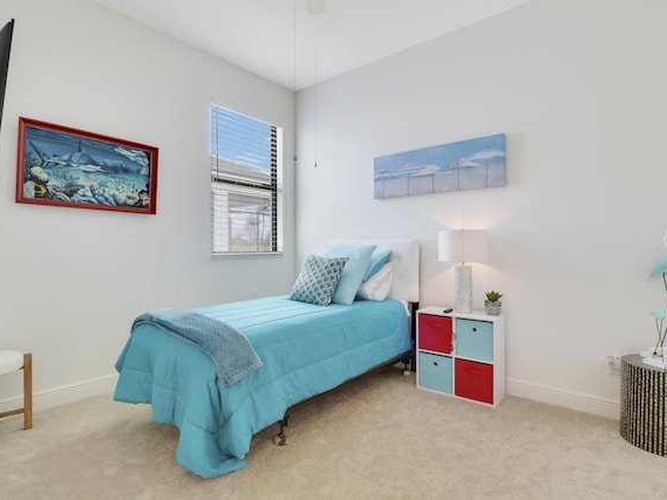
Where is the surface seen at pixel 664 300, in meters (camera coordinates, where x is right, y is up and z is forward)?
(1.97, -0.30, 2.22)

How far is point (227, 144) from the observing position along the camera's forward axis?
11.9 feet

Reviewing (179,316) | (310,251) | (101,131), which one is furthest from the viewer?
(310,251)

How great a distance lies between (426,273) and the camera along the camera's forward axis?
3218 millimetres

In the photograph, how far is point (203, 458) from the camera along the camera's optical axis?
1647mm

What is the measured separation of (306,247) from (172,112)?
6.10 ft

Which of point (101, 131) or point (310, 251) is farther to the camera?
point (310, 251)

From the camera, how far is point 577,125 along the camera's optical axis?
249 cm

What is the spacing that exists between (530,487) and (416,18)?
123 inches

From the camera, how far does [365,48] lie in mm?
3322

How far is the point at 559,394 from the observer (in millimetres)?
2543

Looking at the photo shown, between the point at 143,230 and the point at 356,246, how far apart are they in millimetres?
1755

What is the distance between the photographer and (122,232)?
288cm

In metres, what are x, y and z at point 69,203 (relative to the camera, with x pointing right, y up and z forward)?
(-1.83, 0.33, 2.57)

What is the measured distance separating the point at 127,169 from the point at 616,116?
135 inches

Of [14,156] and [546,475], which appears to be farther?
[14,156]

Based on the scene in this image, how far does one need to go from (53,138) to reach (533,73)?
3371 mm

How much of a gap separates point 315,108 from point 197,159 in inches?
57.1

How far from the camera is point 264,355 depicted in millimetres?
1918

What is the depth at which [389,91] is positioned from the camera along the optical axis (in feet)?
11.3

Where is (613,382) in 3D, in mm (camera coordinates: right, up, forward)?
(1780, -841, 2362)

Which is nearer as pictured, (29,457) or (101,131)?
(29,457)

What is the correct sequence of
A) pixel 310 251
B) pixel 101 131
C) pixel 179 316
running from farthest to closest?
pixel 310 251 > pixel 101 131 > pixel 179 316
